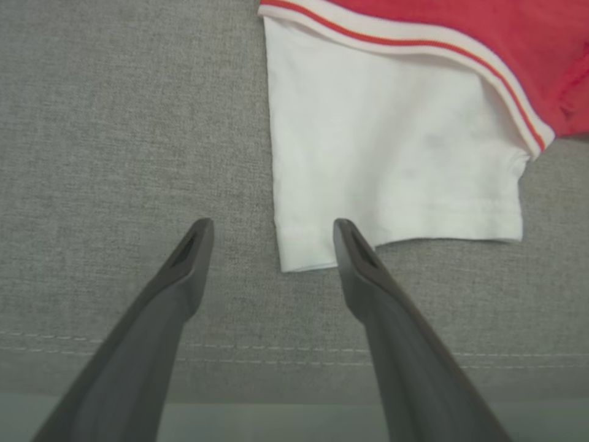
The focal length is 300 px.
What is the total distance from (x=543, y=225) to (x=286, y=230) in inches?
5.10

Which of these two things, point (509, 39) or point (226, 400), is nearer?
point (226, 400)

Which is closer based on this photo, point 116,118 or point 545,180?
point 116,118

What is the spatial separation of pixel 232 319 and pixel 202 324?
0.013 metres

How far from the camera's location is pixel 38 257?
0.353 feet

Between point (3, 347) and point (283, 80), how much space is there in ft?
0.536

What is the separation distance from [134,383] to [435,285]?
5.00 inches

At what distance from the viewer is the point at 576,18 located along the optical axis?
151 millimetres

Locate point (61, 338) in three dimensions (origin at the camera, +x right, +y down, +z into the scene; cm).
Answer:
(-9.2, 4.7, 10.9)

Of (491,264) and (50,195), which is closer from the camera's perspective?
(50,195)

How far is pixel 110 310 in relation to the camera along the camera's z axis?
113mm

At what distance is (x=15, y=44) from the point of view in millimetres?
119

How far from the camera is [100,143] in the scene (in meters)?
0.118

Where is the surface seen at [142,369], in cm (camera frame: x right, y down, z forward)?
(-3.2, 3.2, 6.1)

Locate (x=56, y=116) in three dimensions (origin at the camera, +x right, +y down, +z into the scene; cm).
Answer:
(-10.2, -4.5, 11.6)

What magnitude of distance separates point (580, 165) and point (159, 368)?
217 millimetres

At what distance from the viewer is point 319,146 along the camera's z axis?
0.133 metres

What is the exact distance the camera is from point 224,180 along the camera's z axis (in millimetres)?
127

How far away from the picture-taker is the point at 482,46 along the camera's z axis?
0.451ft

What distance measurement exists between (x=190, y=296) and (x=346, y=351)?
82mm

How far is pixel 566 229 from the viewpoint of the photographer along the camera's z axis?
0.159m
